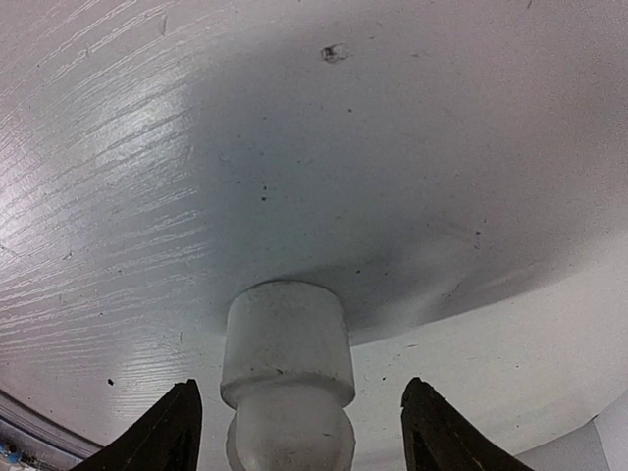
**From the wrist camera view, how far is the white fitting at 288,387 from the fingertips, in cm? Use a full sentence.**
The distance from the fingertips to the white fitting at 288,387 is 2.8 cm.

